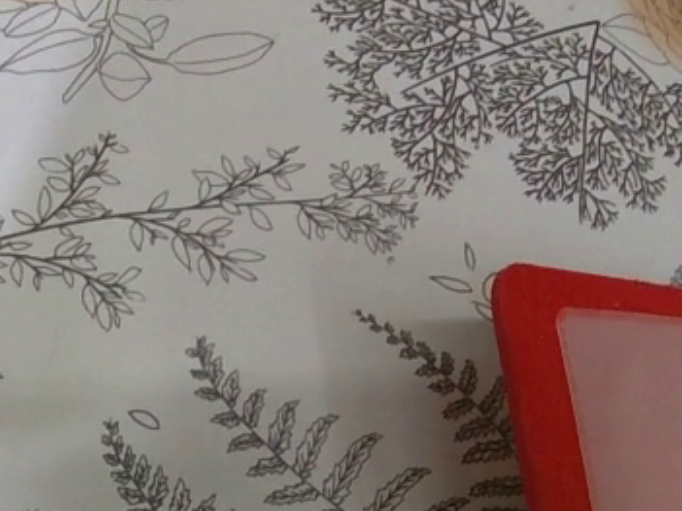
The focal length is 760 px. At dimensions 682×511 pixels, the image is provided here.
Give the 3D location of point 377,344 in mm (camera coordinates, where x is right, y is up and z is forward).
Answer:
(6, -16, 132)

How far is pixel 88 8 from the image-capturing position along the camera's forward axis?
0.461 ft

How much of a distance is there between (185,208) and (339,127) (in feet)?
0.112

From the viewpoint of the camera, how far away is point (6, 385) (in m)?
0.111

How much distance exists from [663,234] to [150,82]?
0.103 m

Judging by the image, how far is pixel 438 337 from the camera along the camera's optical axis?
0.136 meters

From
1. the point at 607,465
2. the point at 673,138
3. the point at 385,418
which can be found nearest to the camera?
the point at 607,465

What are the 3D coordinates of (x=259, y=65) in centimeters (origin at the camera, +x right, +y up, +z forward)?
(-1.6, 3.6, 14.6)

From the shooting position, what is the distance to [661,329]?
0.404 ft

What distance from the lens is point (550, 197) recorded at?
0.503 feet

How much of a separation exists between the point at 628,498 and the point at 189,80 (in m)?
0.100

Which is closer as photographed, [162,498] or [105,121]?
[162,498]

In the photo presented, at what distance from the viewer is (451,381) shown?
0.437ft

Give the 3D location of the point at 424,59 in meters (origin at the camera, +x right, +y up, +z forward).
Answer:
(0.016, 0.038, 0.157)

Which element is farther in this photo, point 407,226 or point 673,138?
point 673,138

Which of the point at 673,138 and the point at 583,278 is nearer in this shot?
the point at 583,278

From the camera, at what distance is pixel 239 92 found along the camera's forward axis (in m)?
0.143

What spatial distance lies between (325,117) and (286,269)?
0.032 meters

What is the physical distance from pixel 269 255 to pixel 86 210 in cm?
3.2

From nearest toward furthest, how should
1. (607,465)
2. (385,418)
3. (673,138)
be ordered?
(607,465)
(385,418)
(673,138)

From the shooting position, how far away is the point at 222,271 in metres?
0.129

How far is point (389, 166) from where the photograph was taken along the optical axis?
14.6 cm

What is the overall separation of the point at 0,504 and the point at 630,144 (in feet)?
0.447
